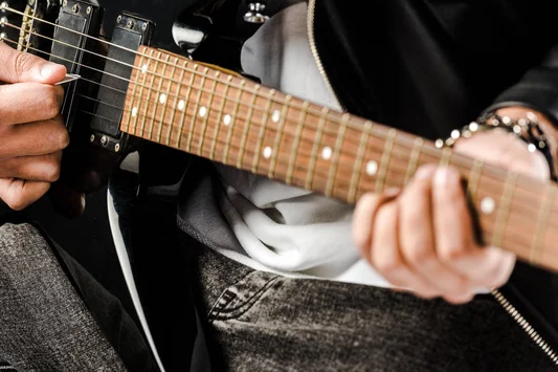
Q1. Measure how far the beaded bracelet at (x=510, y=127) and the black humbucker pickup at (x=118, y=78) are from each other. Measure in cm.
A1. Roughly 25.8 centimetres.

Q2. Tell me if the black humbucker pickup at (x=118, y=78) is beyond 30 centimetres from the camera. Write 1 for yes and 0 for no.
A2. 1

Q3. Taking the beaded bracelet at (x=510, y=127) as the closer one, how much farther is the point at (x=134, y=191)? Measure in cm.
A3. By about 14.5 centimetres.

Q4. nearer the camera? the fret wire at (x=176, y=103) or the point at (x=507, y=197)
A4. Pretty sure it's the point at (x=507, y=197).

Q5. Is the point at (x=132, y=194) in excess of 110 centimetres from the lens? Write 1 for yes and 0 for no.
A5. 0

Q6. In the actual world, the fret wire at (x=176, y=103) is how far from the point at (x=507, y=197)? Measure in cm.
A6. Somewhere around 22.0 centimetres.

